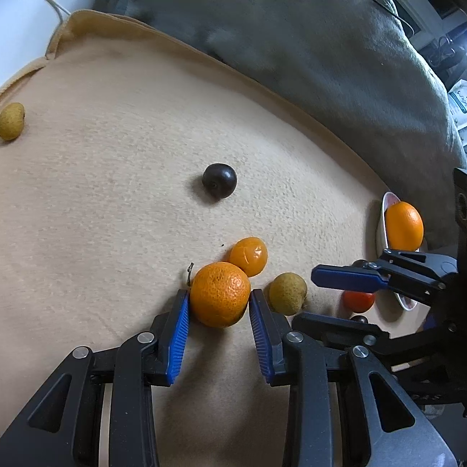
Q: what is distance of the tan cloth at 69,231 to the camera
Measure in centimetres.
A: about 10.5cm
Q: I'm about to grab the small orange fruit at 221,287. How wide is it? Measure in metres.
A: about 0.030m
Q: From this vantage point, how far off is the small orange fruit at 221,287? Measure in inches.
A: about 4.1in
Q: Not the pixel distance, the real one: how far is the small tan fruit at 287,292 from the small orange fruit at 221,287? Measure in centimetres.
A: about 5.4cm
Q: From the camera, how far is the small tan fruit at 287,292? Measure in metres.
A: about 0.136m
